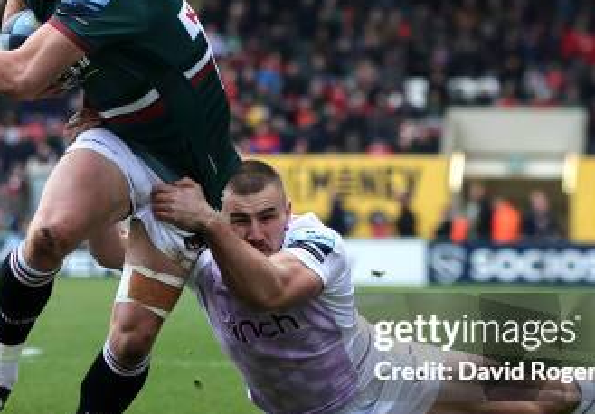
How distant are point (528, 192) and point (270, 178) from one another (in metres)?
24.5

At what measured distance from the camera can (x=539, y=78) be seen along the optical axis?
1197 inches

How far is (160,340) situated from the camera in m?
13.6

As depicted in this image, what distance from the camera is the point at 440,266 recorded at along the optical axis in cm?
2314

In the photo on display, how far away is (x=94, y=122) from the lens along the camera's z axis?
20.2 feet

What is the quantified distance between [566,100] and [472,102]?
5.23 ft

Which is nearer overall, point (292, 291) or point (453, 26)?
point (292, 291)

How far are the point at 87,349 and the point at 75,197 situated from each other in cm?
682

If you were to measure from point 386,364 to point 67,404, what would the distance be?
3453 mm

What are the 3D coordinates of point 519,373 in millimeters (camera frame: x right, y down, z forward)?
(777, 581, 6108)

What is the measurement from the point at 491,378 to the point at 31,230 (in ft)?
5.60

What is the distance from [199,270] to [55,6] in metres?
1.05

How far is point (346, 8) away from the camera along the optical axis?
32.7 meters

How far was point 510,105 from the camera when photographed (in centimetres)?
2939

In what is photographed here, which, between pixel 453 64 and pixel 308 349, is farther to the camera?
pixel 453 64

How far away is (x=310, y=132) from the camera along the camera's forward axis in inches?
1089

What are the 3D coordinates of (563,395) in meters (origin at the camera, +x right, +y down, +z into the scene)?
(0.94, 0.67, 6.21)

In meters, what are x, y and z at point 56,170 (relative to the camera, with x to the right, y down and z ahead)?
(-0.82, -0.12, 5.93)

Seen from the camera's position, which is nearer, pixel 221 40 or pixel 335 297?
pixel 335 297

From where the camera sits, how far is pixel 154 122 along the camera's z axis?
20.0ft

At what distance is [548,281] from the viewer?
74.8ft
